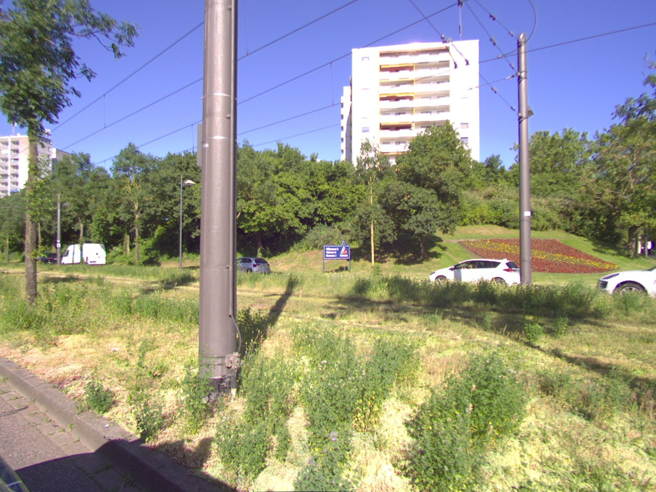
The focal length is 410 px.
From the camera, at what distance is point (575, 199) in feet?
150

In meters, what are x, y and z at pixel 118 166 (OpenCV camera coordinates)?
(-15.23, -5.61, 28.87)

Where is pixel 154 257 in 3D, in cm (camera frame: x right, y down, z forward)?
(-2181, 136, 5027)

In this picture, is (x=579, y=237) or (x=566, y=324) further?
(x=579, y=237)

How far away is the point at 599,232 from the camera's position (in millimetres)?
38508

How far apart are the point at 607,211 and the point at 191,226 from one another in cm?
4165

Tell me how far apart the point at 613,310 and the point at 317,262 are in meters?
28.0

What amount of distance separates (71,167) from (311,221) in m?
22.2

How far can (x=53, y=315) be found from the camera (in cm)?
757

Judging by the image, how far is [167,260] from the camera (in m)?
47.9

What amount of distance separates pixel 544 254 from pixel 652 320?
87.6 ft

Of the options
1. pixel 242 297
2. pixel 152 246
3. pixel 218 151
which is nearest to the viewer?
pixel 218 151

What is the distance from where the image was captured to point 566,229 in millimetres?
40454

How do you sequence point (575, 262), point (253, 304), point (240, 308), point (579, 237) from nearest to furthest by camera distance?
point (240, 308)
point (253, 304)
point (575, 262)
point (579, 237)

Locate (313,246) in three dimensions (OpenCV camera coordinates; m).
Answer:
(-1.44, 0.05, 38.47)

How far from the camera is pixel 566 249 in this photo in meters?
34.7

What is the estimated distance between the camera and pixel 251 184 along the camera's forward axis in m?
20.8

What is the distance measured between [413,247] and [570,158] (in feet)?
128

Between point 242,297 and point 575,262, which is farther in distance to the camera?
point 575,262

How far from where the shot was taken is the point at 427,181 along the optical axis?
29710 mm

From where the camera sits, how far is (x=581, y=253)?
33224 mm

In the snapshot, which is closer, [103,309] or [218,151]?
[218,151]

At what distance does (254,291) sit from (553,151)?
58636 millimetres
